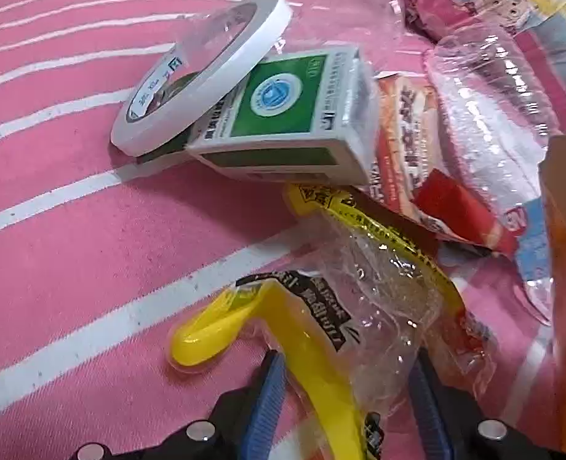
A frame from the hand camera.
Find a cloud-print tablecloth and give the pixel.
no cloud-print tablecloth visible

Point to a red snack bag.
(x=411, y=152)

